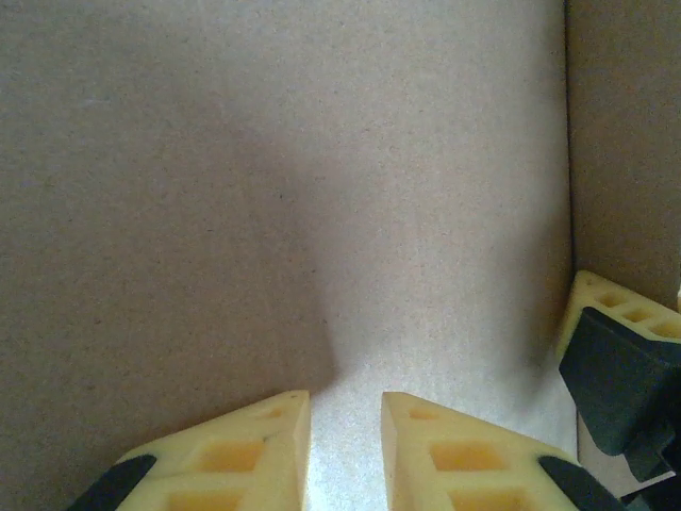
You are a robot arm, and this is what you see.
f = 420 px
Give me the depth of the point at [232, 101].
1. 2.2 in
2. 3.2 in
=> 2.
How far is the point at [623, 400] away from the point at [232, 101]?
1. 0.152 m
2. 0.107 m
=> 1.
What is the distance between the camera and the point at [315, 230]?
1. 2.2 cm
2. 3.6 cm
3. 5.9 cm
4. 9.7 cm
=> 4.
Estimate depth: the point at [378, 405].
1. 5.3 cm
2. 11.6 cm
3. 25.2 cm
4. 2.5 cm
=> 2.
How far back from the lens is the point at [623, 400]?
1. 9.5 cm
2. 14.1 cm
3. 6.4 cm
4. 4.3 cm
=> 2.
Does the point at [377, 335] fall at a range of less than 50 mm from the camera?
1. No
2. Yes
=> 1.
